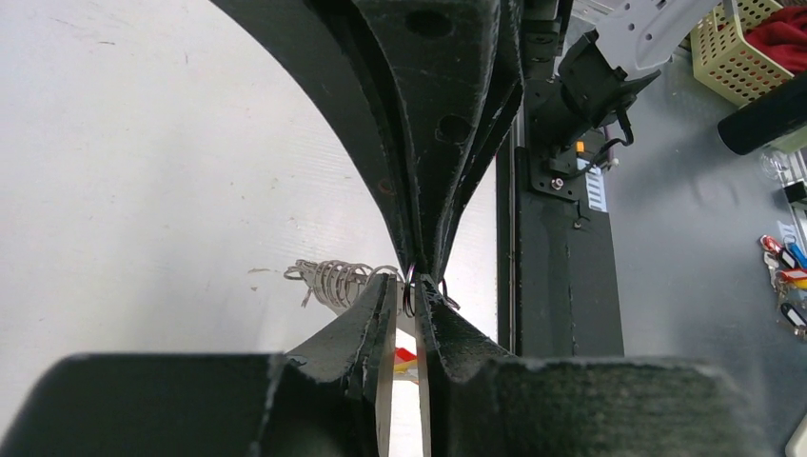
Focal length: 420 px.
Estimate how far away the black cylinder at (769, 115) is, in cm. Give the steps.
Real size ≈ 6.7 cm
Edge pixels: (759, 98), (781, 136)
Apparent size = √((781 - 759)² + (136 - 98)²) = 44 px
Distance = focal length · real size / apparent size = 420 · 6.7 / 44 = 64.0 cm
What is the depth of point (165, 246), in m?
0.343
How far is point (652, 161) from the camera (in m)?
0.601
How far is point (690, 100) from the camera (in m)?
0.694
